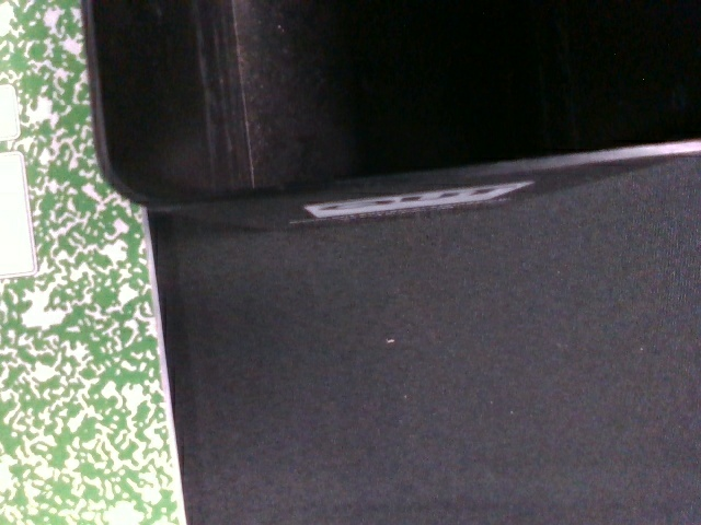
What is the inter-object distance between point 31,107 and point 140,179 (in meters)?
0.140

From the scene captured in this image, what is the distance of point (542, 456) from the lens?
0.755 ft

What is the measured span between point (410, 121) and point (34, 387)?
0.154 metres

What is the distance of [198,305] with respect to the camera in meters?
0.229

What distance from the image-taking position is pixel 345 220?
22.8 centimetres

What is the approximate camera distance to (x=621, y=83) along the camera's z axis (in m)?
0.145

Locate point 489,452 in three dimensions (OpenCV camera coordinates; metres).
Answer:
(0.047, 0.065, 0.230)

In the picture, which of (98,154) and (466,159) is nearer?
(98,154)

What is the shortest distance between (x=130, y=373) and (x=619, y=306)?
167mm

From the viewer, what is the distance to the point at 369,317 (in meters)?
0.229

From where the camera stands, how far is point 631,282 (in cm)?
23.0

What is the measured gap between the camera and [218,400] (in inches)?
9.04

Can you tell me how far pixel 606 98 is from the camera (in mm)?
153

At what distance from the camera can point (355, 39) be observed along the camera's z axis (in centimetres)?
22.5

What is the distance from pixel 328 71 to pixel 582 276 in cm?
11.1

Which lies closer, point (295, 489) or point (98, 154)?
point (98, 154)

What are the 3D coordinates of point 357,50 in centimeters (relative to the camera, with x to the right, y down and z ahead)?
(0.2, -7.2, 22.5)

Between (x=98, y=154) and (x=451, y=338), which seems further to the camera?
(x=451, y=338)

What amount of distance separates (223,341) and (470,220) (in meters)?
0.095

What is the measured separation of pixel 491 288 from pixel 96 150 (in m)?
0.157

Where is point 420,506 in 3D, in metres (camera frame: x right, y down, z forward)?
(0.023, 0.084, 0.230)
